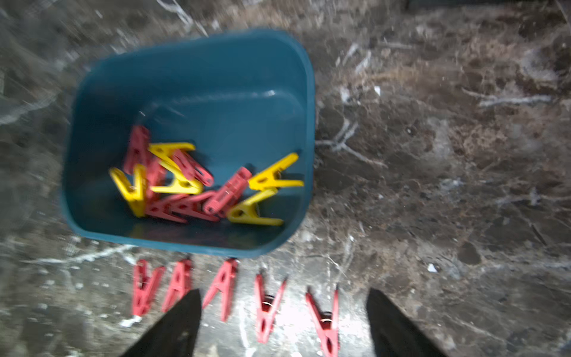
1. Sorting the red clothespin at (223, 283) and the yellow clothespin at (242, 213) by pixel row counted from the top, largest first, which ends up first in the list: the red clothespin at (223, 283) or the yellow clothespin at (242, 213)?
the red clothespin
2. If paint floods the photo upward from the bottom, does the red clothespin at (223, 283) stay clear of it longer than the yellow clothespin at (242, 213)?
no
